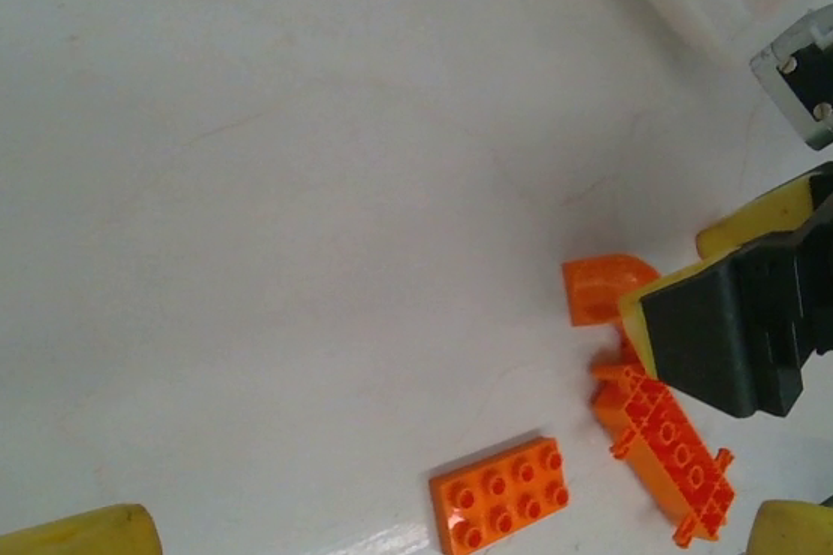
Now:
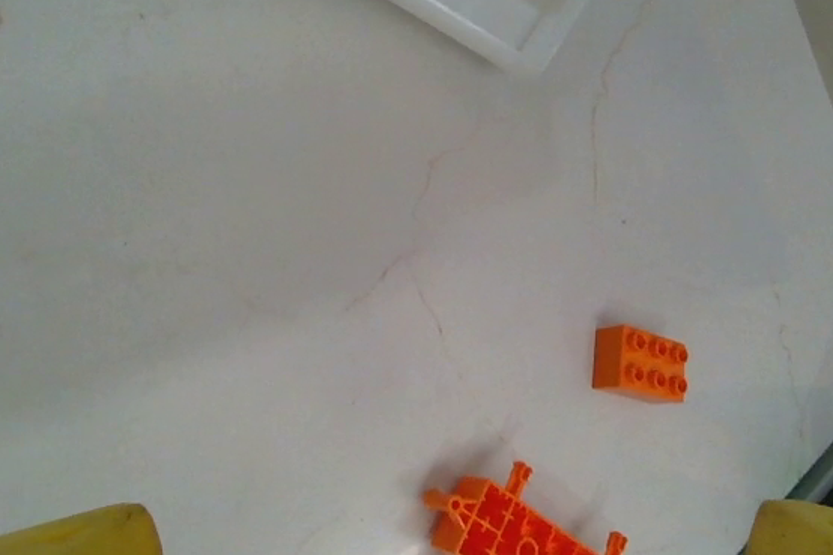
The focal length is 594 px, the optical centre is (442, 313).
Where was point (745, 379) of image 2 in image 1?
[824, 378]
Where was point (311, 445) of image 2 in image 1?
[526, 298]
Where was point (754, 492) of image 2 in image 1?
[817, 475]
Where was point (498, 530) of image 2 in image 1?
[651, 406]
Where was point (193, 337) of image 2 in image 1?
[467, 184]
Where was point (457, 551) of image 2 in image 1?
[622, 409]
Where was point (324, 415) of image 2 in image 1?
[537, 278]
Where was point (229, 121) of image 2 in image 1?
[515, 34]
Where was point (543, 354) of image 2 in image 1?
hidden
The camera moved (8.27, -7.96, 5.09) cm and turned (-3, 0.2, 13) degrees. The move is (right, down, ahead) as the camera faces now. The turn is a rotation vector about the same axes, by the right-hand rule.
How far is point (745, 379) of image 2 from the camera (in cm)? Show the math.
Same point in image 1: (824, 378)
Lens distortion: small
With the camera's turn undone = (824, 378) rotated by (3, -0.2, -13) degrees = (822, 260)
Shift in y = 260 - 379 = -119 px
Pixels from centre = 260 - 313 = -53 px
Depth = (focal length × move down - pixels from centre × move ahead) / shift = (594 × (-7.96) - (-53) × 5.09) / (-119) = (-4728.24 - (-269.77)) / (-119) = -4458.47 / (-119) = 37.5 cm
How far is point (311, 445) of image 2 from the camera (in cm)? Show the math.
Same point in image 1: (526, 298)
Lens distortion: small
With the camera's turn undone = (526, 298) rotated by (3, -0.2, -13) degrees = (515, 249)
Shift in x = 515 - 311 = 204 px
Pixels from centre = 515 - 442 = 73 px
Depth = (focal length × move right - pixels from centre × move ahead) / shift = (594 × 8.27 - 73 × 5.09) / 204 = (4912.38 - 371.57) / 204 = 4540.81 / 204 = 22.3 cm
